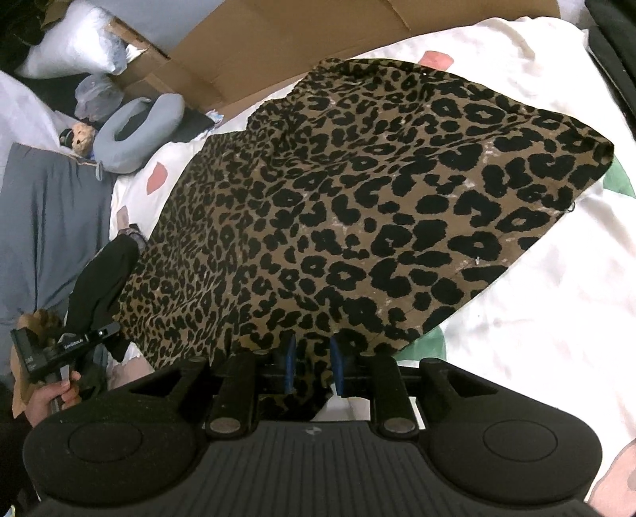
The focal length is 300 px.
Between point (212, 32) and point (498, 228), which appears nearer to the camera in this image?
point (498, 228)

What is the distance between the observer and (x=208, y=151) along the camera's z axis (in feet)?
1.444

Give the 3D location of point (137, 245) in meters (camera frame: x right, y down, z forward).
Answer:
(-0.336, -0.047, 0.479)

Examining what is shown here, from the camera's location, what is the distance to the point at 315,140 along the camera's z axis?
0.970 ft

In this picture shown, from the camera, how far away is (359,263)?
0.663 ft

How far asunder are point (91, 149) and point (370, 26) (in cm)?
79.9

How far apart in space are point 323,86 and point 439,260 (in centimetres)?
28.8

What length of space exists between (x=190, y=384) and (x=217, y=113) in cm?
73.1

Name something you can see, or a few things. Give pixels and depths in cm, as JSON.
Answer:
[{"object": "soft leopard-print garment", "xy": [338, 206], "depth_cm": 21.8}]

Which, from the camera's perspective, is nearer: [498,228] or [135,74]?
[498,228]

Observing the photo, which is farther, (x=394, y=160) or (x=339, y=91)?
(x=339, y=91)

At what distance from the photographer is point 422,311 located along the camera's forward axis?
167 millimetres

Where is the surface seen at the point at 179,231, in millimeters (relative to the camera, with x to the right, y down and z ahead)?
(-214, -61, 423)

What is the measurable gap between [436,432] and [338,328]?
148 millimetres

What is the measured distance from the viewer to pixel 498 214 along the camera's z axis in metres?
0.154

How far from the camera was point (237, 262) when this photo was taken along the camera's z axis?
285 mm

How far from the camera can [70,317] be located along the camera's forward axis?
482 millimetres

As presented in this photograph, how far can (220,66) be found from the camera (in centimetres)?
50.7
